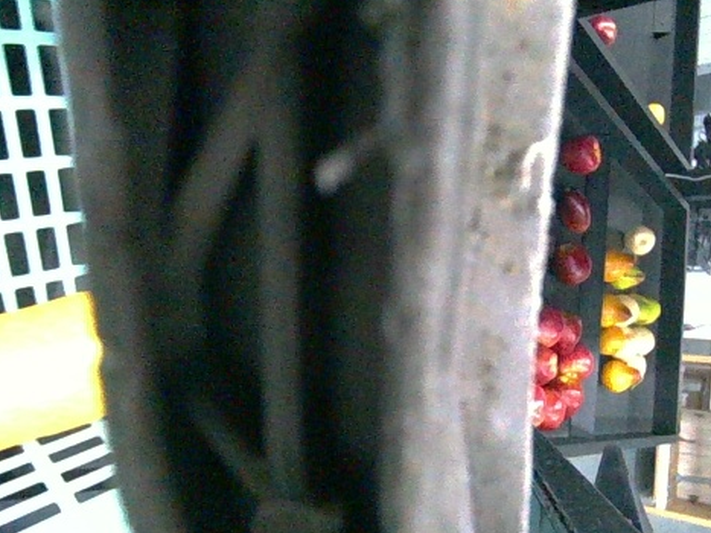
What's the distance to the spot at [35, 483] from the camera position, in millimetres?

263 mm

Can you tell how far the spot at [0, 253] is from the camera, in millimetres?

282 mm

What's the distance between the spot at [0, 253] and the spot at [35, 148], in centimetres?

5.0 cm

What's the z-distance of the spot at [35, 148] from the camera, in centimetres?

28.9 cm

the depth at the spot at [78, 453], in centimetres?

27.7 cm

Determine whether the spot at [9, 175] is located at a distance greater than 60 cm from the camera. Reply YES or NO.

NO

